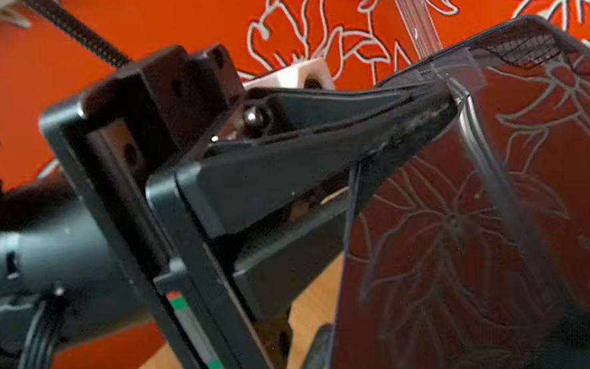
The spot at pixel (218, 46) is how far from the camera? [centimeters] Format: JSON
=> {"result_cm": 16.9}
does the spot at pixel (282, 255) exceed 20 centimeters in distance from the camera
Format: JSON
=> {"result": false}
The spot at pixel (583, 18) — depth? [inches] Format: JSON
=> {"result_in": 19.6}
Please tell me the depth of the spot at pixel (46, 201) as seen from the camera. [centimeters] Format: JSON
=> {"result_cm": 15.6}
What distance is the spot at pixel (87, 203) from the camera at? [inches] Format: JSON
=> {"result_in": 5.2}
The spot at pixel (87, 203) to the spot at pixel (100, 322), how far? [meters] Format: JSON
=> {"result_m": 0.040}
